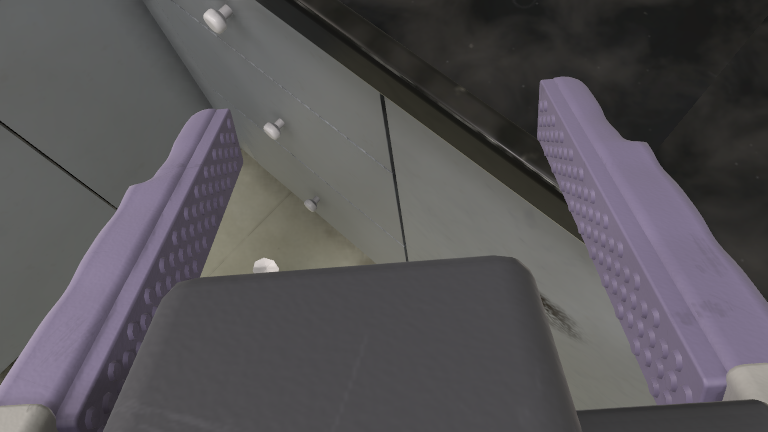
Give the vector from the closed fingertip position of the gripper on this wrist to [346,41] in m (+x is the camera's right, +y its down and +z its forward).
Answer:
(-0.023, -0.081, 0.211)

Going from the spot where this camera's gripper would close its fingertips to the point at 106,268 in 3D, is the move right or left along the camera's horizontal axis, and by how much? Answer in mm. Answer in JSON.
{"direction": "left", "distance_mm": 49}

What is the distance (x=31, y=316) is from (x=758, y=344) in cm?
114.5

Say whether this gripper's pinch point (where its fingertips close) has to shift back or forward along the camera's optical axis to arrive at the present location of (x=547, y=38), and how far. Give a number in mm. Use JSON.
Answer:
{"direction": "forward", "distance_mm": 198}

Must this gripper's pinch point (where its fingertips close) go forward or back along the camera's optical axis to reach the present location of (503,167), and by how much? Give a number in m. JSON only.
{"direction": "forward", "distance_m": 0.187}

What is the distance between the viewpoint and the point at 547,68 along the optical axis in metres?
0.36

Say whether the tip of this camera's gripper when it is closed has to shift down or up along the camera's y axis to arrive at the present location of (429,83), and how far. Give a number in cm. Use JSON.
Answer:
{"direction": "up", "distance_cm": 5.2}

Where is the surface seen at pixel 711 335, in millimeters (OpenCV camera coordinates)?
(44, 16, 82)

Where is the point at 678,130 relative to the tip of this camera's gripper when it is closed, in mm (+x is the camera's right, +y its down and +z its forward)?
(160, -21, 171)

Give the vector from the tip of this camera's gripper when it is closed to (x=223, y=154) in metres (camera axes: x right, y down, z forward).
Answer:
(-0.040, 0.010, -0.014)

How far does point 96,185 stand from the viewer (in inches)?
37.30

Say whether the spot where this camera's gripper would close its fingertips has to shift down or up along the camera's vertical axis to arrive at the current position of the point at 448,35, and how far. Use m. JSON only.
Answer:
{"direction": "up", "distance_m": 0.083}

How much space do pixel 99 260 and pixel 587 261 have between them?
14.33 inches

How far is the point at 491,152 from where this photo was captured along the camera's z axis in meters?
0.35

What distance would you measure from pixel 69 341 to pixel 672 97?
0.34m

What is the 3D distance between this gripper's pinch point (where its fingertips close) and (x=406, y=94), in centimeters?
21.1

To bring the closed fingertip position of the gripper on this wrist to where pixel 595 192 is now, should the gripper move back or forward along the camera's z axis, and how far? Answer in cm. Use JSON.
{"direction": "back", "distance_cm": 4.9}

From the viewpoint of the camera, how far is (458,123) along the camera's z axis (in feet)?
1.16

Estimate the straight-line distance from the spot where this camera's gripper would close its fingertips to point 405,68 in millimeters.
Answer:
206

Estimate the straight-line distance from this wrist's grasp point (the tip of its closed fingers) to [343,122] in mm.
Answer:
415
